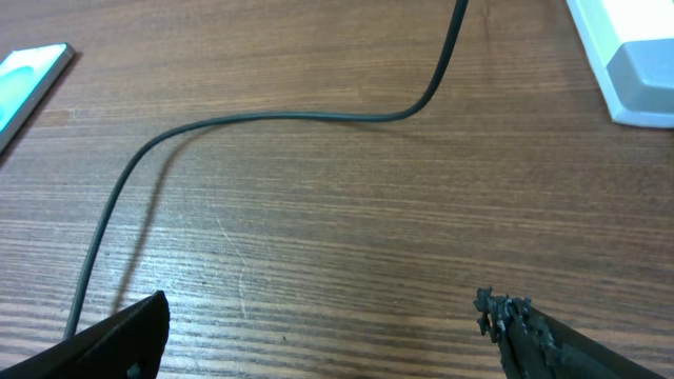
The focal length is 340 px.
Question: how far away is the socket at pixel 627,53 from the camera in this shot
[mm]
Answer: 155

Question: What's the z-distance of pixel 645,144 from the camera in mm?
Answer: 155

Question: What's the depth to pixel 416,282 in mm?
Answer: 143

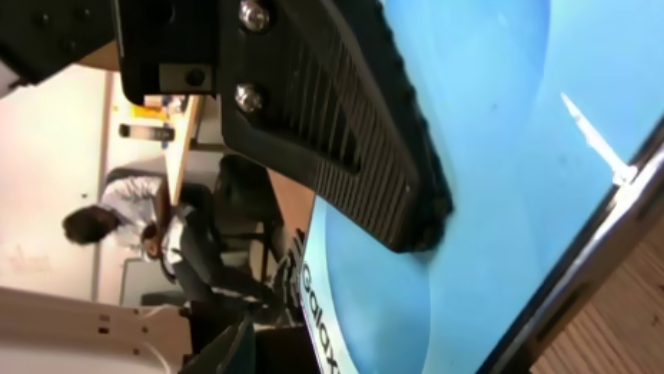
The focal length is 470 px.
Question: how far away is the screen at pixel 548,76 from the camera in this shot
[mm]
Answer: 50

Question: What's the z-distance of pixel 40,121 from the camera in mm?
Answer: 2449

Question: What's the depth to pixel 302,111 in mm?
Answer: 102

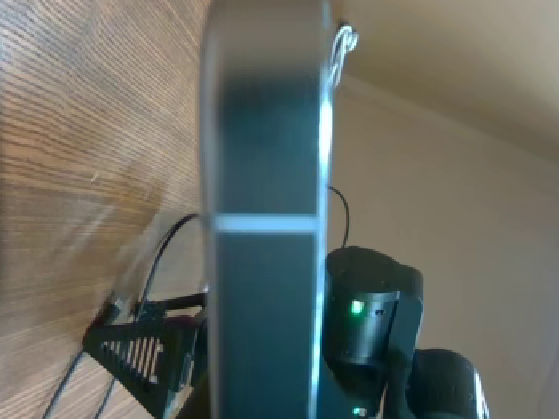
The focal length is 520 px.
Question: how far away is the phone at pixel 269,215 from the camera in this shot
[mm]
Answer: 53

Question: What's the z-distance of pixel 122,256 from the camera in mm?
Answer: 366

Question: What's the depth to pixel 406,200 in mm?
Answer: 1079

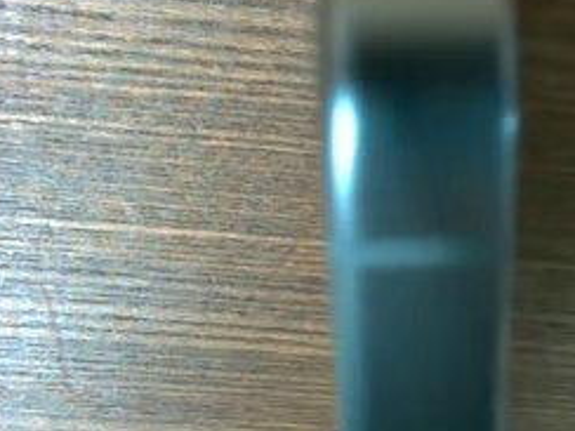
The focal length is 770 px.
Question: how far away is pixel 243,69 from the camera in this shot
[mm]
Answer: 100

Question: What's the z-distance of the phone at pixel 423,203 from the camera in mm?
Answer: 52

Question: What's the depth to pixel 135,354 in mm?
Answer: 119

